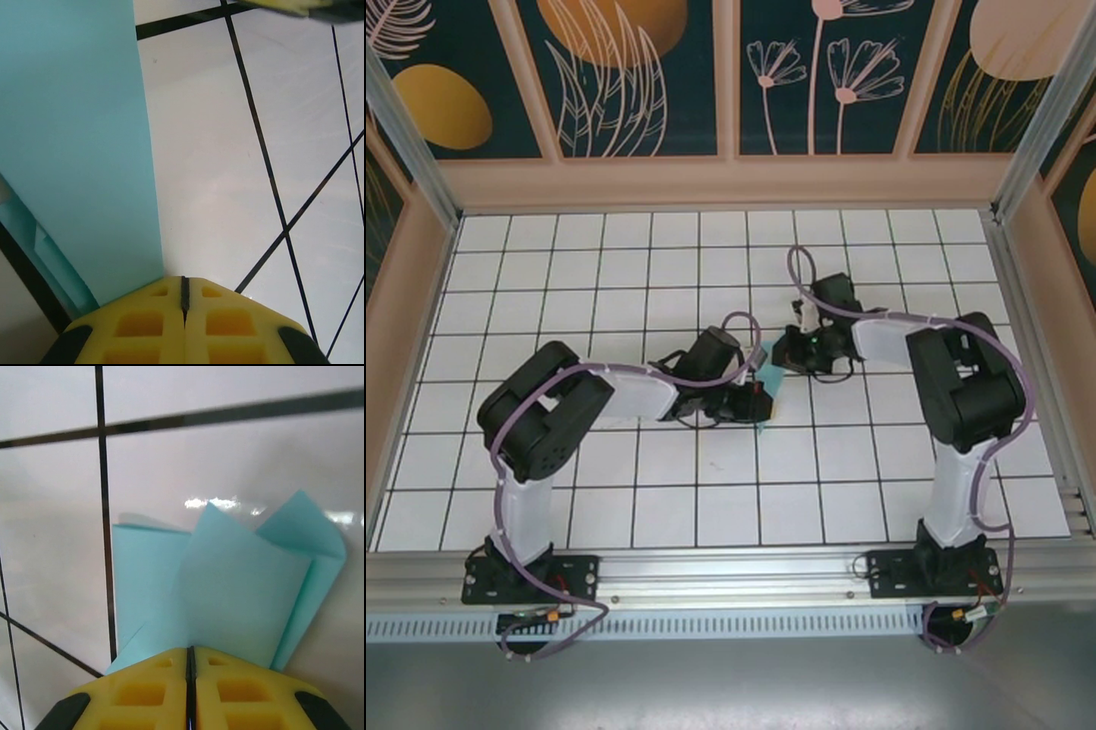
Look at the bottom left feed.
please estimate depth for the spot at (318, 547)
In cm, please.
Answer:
6.5
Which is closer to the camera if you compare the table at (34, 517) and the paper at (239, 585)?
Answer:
paper
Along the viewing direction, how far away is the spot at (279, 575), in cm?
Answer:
7.1
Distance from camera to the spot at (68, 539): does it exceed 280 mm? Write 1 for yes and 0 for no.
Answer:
0
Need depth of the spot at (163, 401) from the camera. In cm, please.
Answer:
8.4
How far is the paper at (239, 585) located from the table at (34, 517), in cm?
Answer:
10.7
